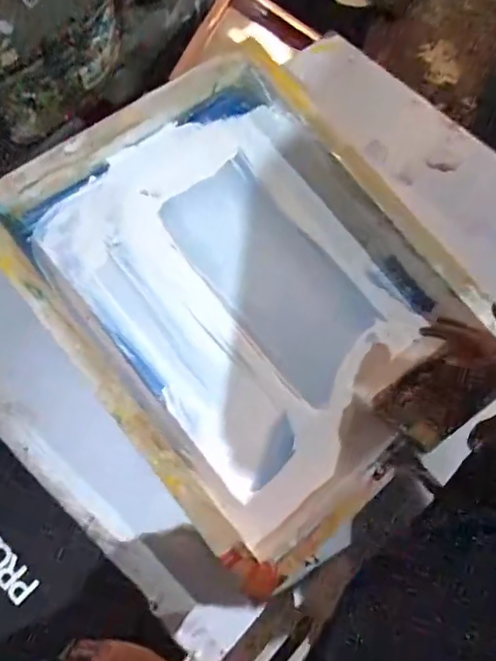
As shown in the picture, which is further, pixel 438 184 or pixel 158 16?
pixel 158 16

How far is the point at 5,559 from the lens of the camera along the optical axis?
0.581 metres

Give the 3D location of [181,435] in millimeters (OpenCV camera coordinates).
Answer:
(-77, 123, 629)

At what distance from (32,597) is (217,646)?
0.204 metres

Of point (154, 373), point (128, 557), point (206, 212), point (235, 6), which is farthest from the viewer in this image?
point (235, 6)

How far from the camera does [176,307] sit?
68.2 cm

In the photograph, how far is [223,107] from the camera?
0.762 metres

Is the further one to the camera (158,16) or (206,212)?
(158,16)

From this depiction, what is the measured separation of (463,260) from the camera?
791 mm

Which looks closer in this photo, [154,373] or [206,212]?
[154,373]

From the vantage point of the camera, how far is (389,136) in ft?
2.771

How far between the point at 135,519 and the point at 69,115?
1.247m

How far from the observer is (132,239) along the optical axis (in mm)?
696

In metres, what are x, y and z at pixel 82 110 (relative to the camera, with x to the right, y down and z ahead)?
(-0.459, -0.608, 1.533)

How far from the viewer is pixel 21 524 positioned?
59.5 cm

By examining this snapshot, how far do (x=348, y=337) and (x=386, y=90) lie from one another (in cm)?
43.7

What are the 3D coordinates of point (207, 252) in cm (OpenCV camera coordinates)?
(-5.3, -9.9, 70.6)

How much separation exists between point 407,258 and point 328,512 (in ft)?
1.144

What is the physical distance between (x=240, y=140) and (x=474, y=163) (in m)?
0.355

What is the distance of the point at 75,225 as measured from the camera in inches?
26.86

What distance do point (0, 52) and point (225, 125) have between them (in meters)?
0.808

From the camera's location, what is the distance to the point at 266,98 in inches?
30.72

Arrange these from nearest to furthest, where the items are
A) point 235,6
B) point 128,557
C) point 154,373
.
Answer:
point 128,557
point 154,373
point 235,6
